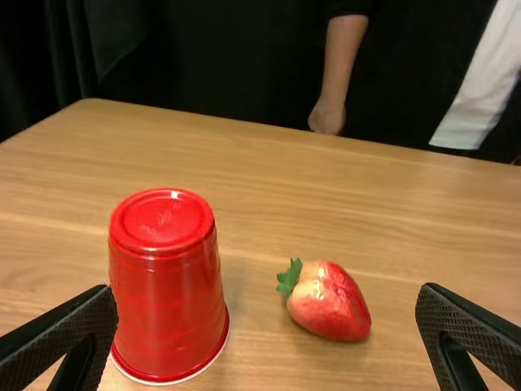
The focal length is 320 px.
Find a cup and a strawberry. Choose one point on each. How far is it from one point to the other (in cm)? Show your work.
Cup: at (171, 337), depth ≈ 20.3 cm
Strawberry: at (326, 303), depth ≈ 24.1 cm
Offset in the image plane ≈ 10.8 cm
Depth offset = 24.1 - 20.3 = 3.8 cm
Total distance = sqrt(offset in the image plane^2 + depth offset^2) = sqrt(10.8^2 + 3.8^2) = 11.4 cm
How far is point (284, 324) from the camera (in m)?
0.270
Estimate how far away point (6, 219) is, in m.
0.327
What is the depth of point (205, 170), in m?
0.455
